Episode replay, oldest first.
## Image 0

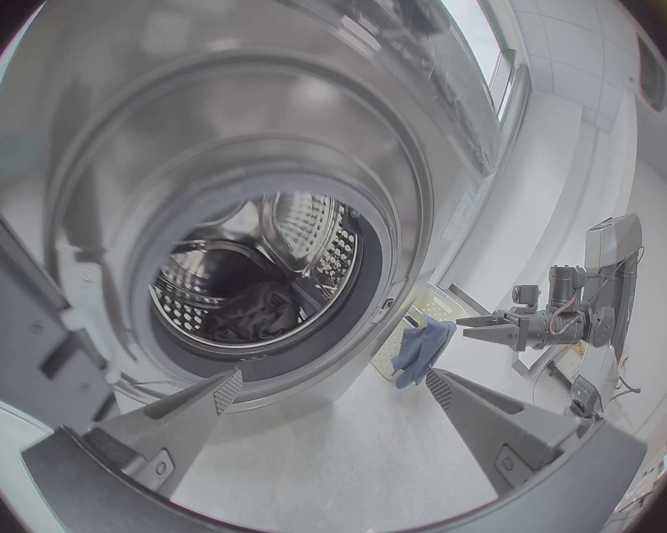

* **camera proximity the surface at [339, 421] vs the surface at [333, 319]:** surface at [333, 319]
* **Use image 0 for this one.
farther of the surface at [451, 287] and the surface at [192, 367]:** surface at [451, 287]
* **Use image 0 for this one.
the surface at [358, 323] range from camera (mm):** 318
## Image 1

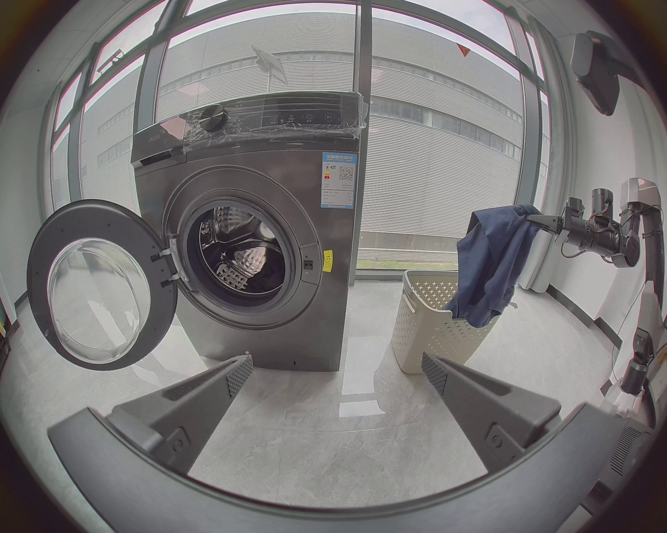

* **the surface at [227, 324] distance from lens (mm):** 503
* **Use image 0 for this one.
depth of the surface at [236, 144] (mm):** 102
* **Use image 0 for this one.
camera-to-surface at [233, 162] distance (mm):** 107
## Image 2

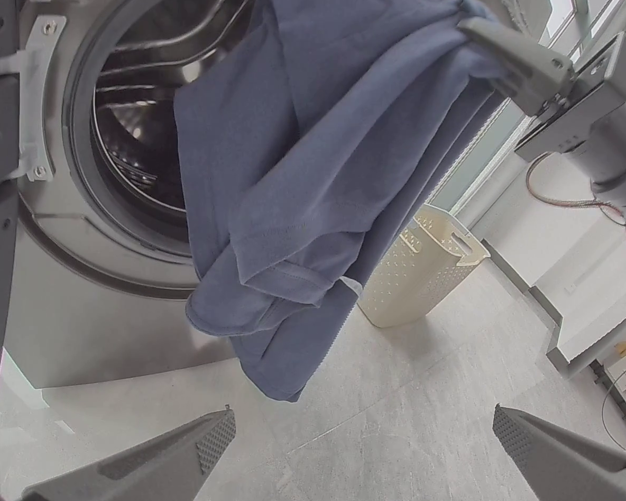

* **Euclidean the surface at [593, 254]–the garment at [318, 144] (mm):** 2861
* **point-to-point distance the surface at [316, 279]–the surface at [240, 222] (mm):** 71
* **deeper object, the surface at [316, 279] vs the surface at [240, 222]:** surface at [316, 279]
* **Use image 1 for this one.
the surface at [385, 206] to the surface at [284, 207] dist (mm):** 915
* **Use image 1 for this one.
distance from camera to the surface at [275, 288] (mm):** 545
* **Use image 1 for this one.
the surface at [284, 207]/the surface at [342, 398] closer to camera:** surface at [284, 207]
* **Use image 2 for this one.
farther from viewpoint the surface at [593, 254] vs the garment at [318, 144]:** surface at [593, 254]
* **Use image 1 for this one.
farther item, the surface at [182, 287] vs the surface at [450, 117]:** surface at [450, 117]
